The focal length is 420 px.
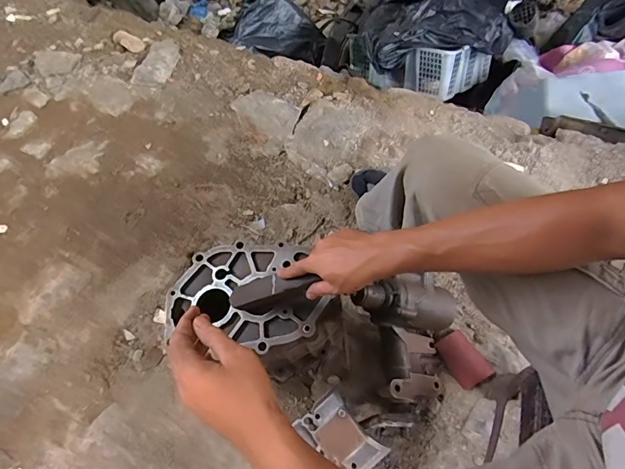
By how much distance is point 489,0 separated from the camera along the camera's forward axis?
3.862 feet

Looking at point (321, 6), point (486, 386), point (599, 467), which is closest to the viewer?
point (599, 467)

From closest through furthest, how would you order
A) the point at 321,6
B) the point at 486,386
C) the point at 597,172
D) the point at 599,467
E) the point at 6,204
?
the point at 599,467 → the point at 486,386 → the point at 597,172 → the point at 6,204 → the point at 321,6

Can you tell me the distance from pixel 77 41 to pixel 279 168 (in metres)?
0.810

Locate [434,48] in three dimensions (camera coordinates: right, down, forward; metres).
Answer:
(0.359, -0.548, 1.246)

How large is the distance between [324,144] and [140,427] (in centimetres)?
74.7

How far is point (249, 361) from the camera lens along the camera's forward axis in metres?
0.369

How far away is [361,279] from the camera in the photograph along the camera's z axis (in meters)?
0.489

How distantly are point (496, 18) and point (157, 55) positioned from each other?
38.10 inches

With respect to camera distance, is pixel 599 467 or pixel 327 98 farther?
pixel 327 98

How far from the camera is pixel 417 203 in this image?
1.755ft

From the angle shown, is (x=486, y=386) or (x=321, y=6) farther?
(x=321, y=6)

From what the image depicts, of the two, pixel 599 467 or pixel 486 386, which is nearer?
pixel 599 467

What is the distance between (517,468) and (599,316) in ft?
0.572

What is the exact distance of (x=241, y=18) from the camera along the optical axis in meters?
1.590

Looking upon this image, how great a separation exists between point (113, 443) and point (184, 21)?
2102mm

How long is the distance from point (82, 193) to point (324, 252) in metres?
0.805

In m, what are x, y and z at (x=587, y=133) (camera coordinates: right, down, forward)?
(0.652, -0.240, 1.011)

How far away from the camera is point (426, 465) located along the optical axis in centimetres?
74.4

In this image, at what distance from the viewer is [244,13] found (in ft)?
5.295

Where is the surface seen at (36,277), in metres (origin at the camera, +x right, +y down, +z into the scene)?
(-0.629, 0.098, 0.960)

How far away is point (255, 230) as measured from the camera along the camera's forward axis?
3.282 ft

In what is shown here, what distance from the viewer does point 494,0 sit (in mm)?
1170
